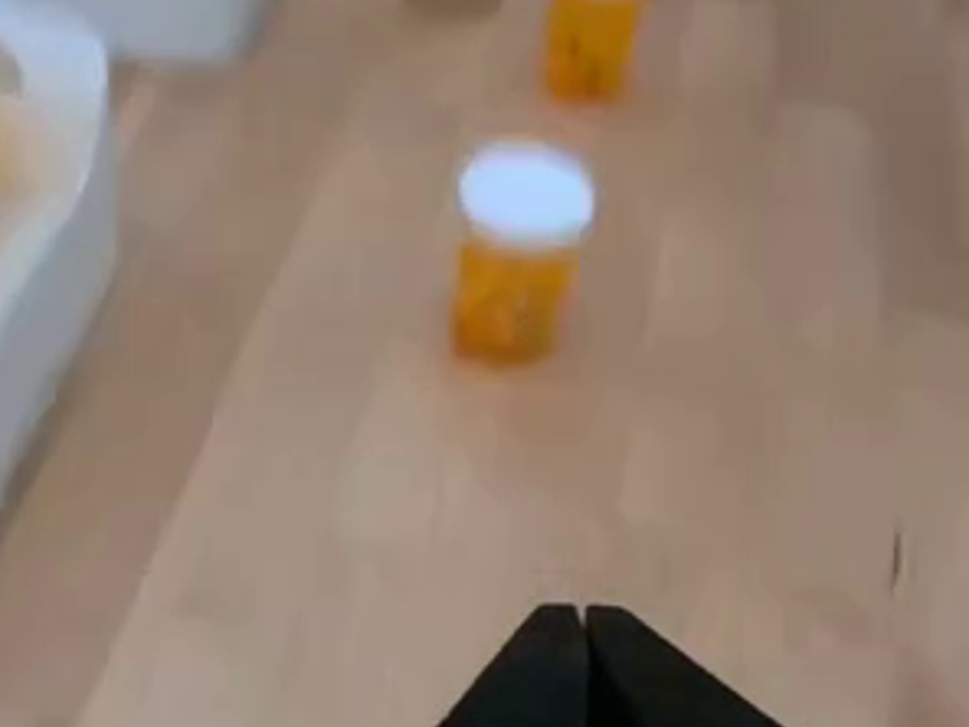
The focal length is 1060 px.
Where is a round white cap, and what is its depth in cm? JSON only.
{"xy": [528, 201], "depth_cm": 34.8}
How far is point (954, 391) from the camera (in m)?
0.416
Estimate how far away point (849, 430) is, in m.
0.396
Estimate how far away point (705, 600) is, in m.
0.345
